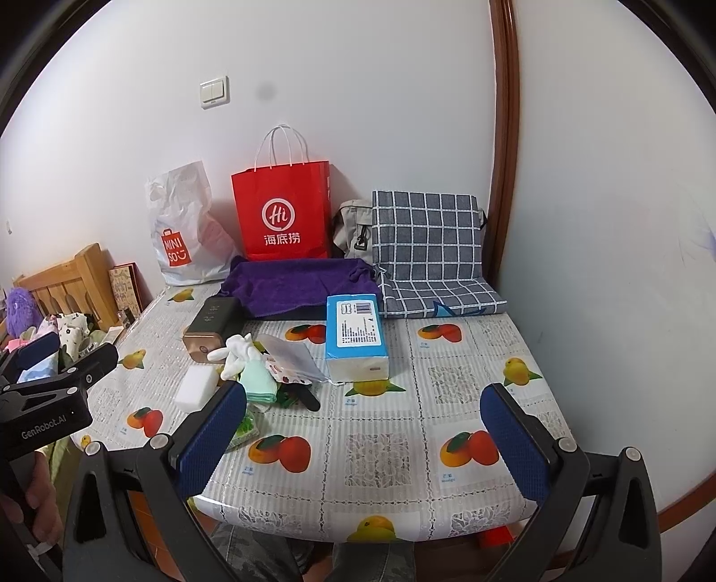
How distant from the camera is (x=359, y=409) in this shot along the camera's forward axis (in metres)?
0.37

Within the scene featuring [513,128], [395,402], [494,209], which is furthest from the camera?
[494,209]

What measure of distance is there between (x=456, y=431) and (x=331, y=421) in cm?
17.1

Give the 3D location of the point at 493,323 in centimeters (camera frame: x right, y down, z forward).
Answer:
(27.0, 3.9, 52.6)

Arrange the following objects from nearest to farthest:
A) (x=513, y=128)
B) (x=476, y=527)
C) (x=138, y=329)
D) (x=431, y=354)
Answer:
(x=476, y=527)
(x=431, y=354)
(x=138, y=329)
(x=513, y=128)

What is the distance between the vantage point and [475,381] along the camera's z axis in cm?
40.5

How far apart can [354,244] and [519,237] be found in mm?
463

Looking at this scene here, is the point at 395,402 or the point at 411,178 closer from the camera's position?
the point at 395,402

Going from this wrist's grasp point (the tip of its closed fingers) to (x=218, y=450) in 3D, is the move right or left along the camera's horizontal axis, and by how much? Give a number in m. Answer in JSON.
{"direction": "left", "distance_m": 0.052}

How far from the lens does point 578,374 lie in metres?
0.44

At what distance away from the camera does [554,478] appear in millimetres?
52

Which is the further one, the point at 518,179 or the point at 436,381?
the point at 518,179

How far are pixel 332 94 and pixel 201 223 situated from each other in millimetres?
473

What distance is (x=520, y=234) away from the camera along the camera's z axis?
66.6cm

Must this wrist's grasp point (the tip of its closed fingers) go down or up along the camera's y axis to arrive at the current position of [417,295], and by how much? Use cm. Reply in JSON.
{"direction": "up", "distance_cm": 5.5}

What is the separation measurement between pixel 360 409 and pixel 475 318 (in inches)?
12.42

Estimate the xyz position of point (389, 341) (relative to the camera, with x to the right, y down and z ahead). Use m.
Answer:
(0.046, 0.066, 0.487)

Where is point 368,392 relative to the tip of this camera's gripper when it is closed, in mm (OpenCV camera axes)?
(6, 94, 264)

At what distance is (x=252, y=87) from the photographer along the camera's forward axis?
52.7cm

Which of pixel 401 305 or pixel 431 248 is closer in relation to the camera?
pixel 401 305

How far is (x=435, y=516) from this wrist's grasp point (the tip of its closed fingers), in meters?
0.24

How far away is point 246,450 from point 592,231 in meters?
0.69

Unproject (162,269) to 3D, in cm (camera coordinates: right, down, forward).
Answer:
(-58.6, -10.0, 63.9)

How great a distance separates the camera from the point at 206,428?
0.07 metres

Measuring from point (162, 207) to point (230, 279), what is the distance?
26.5cm

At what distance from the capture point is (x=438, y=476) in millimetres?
278

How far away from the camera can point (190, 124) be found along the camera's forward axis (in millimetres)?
558
